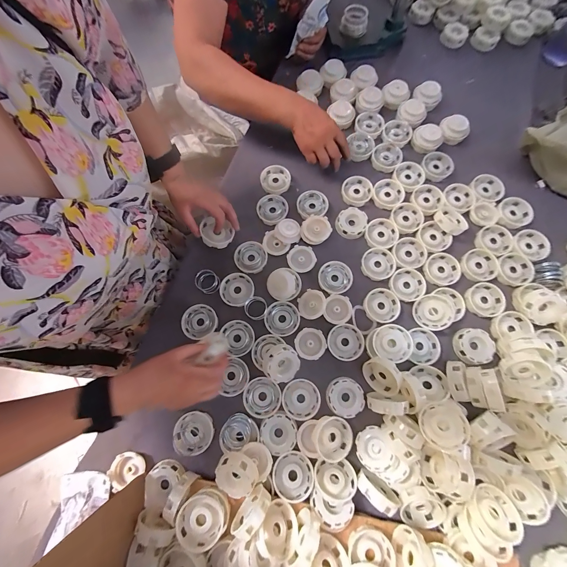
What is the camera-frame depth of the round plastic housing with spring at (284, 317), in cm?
46.4
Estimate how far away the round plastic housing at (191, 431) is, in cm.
41.4
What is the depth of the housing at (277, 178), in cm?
54.2
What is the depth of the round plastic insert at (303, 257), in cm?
49.1
